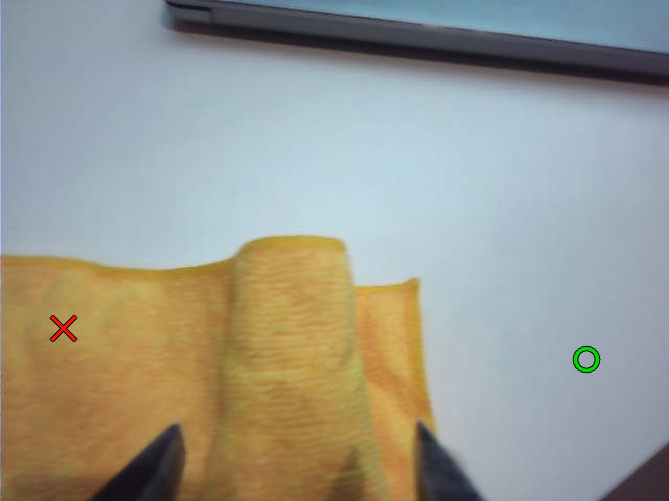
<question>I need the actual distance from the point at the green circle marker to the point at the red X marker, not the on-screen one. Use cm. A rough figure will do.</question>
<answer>Roughly 20 centimeters</answer>
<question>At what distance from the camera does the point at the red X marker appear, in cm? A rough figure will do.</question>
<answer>Roughly 16 centimeters</answer>
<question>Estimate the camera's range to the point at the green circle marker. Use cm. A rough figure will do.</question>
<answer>Roughly 20 centimeters</answer>
